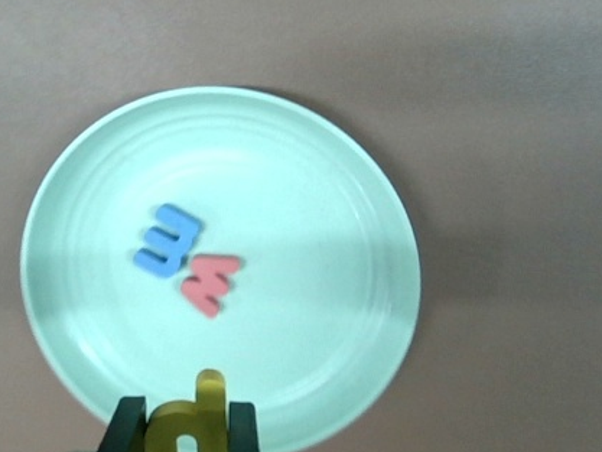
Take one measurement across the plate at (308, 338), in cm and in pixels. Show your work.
Real size ≈ 19.5 cm
Edge pixels: (27, 224), (417, 305)
Size in pixels = √((417 - 27)² + (305 - 224)²) = 398 px
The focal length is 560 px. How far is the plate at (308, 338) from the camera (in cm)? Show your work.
Depth = focal length × real size / size in pixels = 560 × 19.5 / 398 = 27.4 cm
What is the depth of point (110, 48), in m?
0.275
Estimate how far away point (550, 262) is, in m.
0.282
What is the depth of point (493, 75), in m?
0.260
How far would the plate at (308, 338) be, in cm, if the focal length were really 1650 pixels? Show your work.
Depth = focal length × real size / size in pixels = 1650 × 19.5 / 398 = 80.8 cm
